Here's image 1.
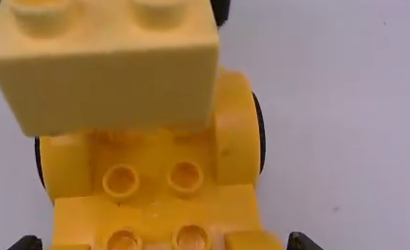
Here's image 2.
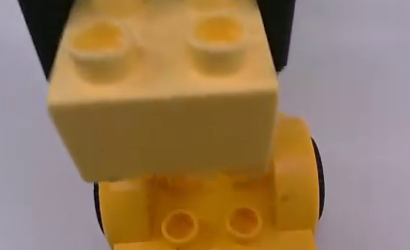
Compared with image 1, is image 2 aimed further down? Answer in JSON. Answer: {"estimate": "no"}
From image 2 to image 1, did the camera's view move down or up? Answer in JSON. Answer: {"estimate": "down"}
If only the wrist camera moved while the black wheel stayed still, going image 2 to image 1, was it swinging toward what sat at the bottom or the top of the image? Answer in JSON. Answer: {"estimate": "the bottom"}
